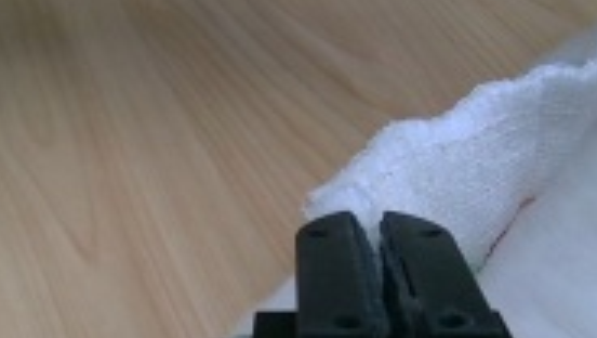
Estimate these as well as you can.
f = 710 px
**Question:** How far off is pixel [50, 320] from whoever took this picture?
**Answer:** 196mm.

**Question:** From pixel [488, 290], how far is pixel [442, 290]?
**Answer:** 145mm.

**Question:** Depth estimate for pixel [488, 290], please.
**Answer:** 220mm.

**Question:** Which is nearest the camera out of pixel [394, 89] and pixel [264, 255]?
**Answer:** Pixel [264, 255].

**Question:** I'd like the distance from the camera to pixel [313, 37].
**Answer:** 290mm.

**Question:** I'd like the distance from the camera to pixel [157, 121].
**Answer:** 250mm.

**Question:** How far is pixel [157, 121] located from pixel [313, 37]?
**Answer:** 78mm.

